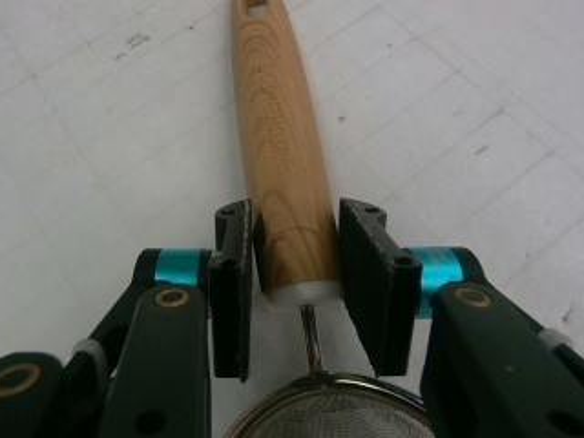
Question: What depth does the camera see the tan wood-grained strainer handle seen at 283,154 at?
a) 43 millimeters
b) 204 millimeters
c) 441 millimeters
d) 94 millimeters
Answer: d

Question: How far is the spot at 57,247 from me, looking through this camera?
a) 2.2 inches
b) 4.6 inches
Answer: b

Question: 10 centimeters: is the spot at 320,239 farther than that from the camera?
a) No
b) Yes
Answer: a

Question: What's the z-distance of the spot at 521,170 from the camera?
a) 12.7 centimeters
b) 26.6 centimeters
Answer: a

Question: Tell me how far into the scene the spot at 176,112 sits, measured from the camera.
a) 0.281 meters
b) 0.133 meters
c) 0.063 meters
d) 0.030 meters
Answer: b

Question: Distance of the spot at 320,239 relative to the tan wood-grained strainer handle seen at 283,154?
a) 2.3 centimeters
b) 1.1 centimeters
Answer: a

